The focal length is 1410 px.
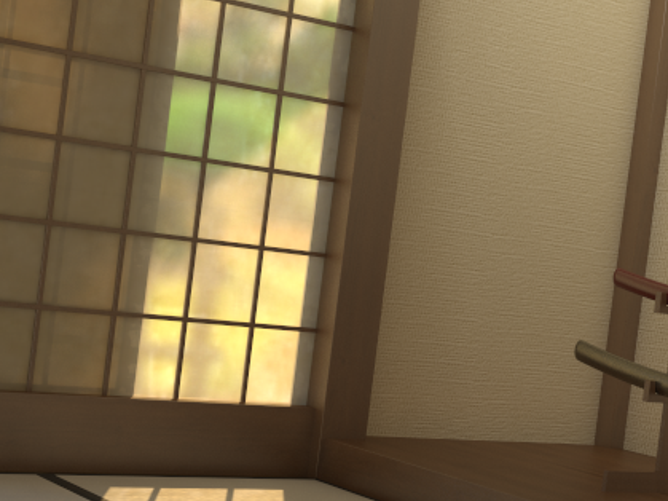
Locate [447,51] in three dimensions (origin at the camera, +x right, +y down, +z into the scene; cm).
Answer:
(38, -68, 494)

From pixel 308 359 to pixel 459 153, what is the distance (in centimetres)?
92

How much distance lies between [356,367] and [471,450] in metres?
0.49

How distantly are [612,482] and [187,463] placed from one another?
1270 millimetres

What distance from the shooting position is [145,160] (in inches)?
168

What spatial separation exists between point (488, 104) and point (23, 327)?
6.28 ft

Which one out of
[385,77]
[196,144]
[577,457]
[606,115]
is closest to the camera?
[196,144]

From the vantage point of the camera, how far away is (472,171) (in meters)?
5.05

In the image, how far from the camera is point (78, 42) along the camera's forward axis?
410cm

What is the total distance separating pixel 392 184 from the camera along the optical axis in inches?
187

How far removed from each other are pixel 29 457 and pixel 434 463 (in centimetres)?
124

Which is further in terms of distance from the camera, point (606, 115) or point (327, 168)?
point (606, 115)

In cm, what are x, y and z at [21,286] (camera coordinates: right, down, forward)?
(-91, 10, 404)

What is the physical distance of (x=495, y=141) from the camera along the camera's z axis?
16.8ft

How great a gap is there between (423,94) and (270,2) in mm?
684

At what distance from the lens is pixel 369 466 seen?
446 cm

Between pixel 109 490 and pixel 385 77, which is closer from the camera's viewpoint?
pixel 109 490

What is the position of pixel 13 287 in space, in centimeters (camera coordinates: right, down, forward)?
(-93, 11, 403)

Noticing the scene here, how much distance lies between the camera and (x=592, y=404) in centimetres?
551

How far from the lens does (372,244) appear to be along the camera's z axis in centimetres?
471

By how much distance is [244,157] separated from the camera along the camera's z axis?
4.49m

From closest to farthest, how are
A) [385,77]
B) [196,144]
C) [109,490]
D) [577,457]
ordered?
[109,490] < [196,144] < [385,77] < [577,457]

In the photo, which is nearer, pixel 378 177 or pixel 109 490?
pixel 109 490
